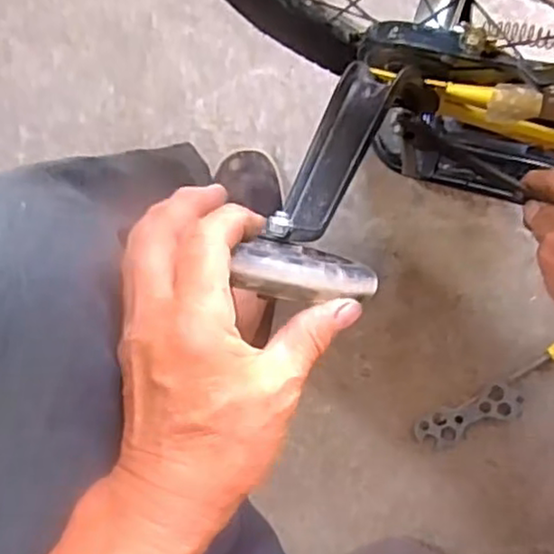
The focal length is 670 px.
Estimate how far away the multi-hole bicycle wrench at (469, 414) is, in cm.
73.3
